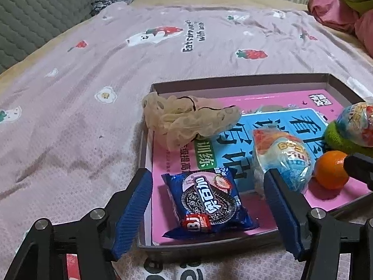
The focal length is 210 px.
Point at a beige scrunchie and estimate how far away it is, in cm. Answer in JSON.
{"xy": [187, 119], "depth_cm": 20.0}
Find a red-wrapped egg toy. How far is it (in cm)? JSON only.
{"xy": [363, 126], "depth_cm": 17.8}
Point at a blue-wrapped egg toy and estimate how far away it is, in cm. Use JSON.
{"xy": [281, 156], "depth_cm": 14.8}
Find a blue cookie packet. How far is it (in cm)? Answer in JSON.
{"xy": [210, 203], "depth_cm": 14.4}
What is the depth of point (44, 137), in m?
0.216
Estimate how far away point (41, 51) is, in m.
0.507
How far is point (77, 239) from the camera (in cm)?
5.6
